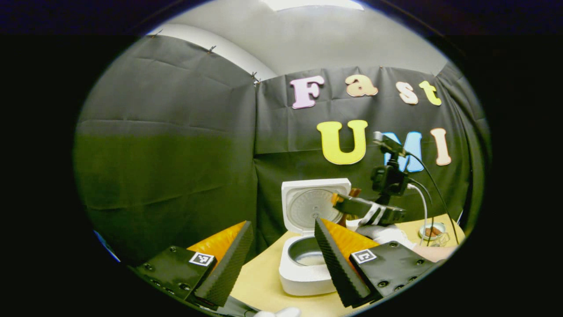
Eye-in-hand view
The camera sees the spot at pixel (240, 130) at a depth of 102.8 cm.
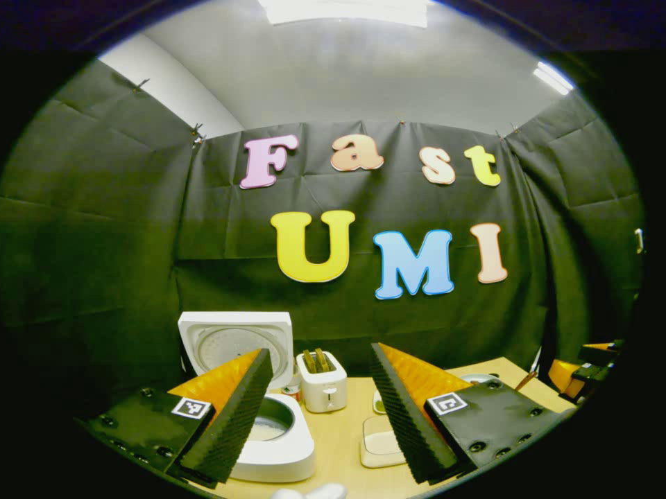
The camera sees the spot at pixel (189, 205) at a depth of 98.1 cm.
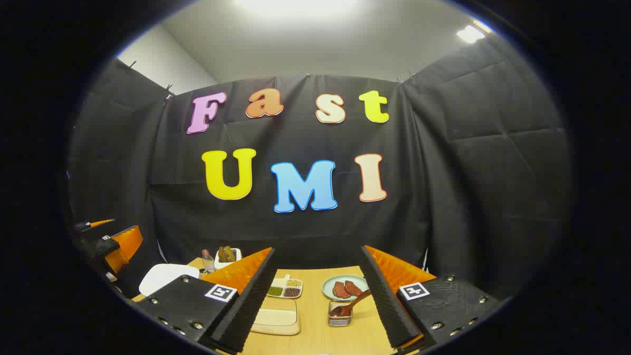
The camera sees the spot at pixel (231, 259) at a depth of 56.7 cm.
